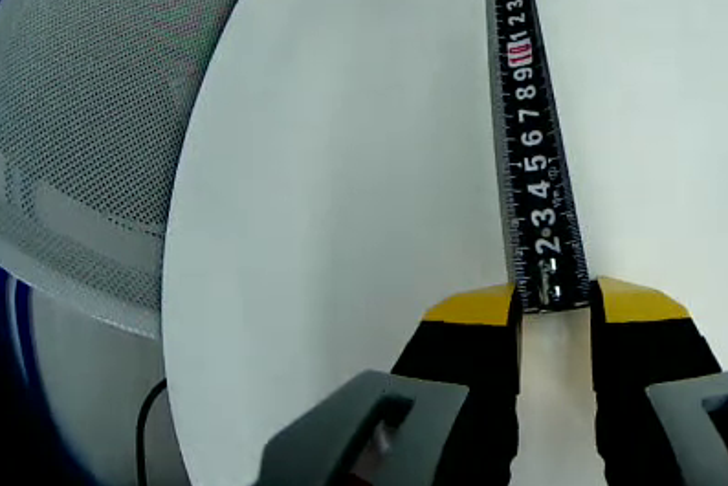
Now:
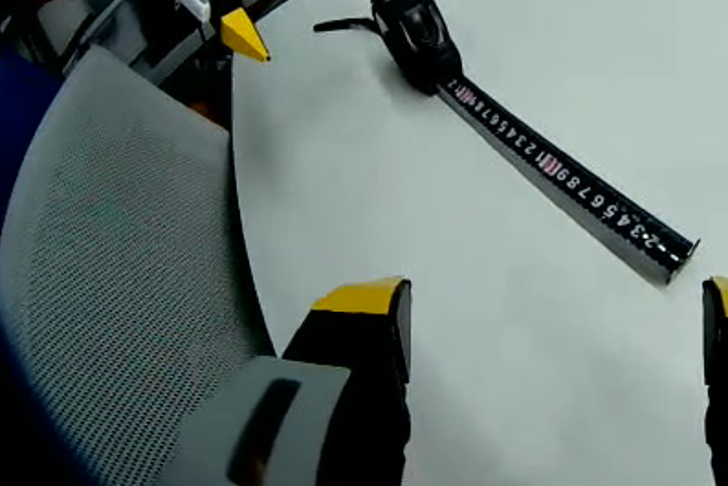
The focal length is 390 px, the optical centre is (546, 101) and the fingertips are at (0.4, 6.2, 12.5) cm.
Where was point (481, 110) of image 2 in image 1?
out of view
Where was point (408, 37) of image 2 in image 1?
out of view
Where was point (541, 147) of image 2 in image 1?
[528, 25]
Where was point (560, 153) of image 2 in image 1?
[540, 44]
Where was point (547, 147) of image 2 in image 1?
[533, 29]
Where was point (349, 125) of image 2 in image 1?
out of view
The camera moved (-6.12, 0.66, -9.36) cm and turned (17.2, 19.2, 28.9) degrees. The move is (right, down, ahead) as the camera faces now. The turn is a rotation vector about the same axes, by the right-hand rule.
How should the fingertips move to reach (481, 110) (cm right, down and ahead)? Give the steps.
Match in image 1: out of view, so can't triangulate
Estimated depth ≈ 28.5 cm
Right of the camera = (x - centre x) · depth / focal length = (481 - 546) · 28.5 / 390 = -4.8 cm
Down from the camera = (y - centre y) · depth / focal length = (110 - 101) · 28.5 / 390 = 0.7 cm
Offset = (right, down, depth) - fingertips = (-4.8, 0.7, 28.5) - (0.4, 6.2, 12.5) = (-5.2, -5.5, 16.0) cm
Is that point where the fingertips would close? no
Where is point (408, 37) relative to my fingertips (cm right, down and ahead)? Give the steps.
Match in image 1: out of view, so can't triangulate
Estimated depth ≈ 28.9 cm
Right of the camera ≈ -10.8 cm
Down from the camera ≈ -5.0 cm
Offset = (right, down, depth) - fingertips = (-10.8, -5.0, 28.9) - (0.4, 6.2, 12.5) = (-11.2, -11.2, 16.4) cm
Is that point where the fingertips would close? no
